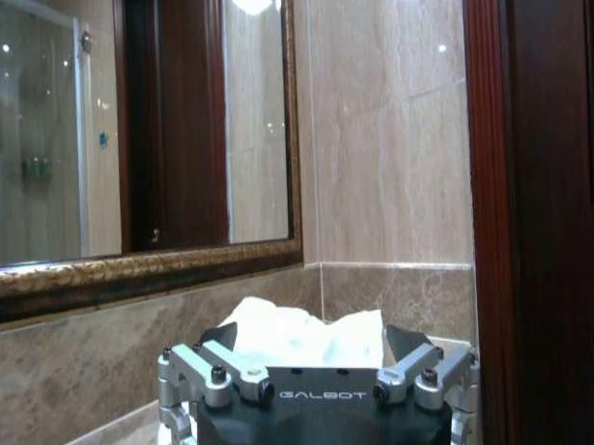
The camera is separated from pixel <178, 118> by 146.1 centimeters.
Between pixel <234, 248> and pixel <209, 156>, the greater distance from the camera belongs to pixel <209, 156>.
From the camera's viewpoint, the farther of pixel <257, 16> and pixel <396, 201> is pixel <257, 16>.
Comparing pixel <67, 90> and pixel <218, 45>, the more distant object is pixel <67, 90>.
